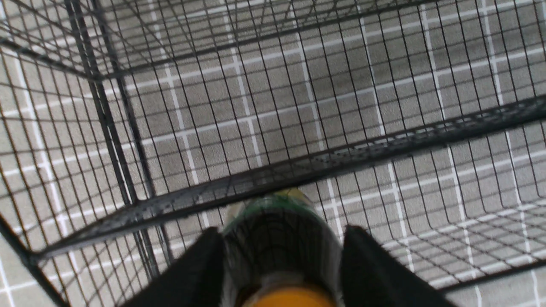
Q1. I need the actual distance from the point at (108, 141) to the point at (261, 169), not the on-screen one. A rough figure will do.
A1. Roughly 11 cm

Q2. Is the point at (108, 141) less than 11 cm away from where the picture was taken? (Y/N)
A2. N

Q3. Distance of the point at (237, 99) relative to the point at (96, 291)? A rough figure will do.
A3. Roughly 17 cm

Q4. From this vantage point, how far off is the point at (96, 291)? A rough figure will do.
A4. Roughly 27 cm

Q5. Range to the point at (112, 284)? A rough figure will do.
A5. Roughly 27 cm

Q6. does the point at (37, 71) sit further than 13 cm away from the lens
(Y/N)
A6. Y

Q7. Compute the depth of the point at (231, 142) in camera coordinates. A rough figure will do.
A7. Roughly 28 cm

Q8. How far is the point at (112, 284) to the point at (231, 142)? A rough figure will do.
A8. Roughly 13 cm

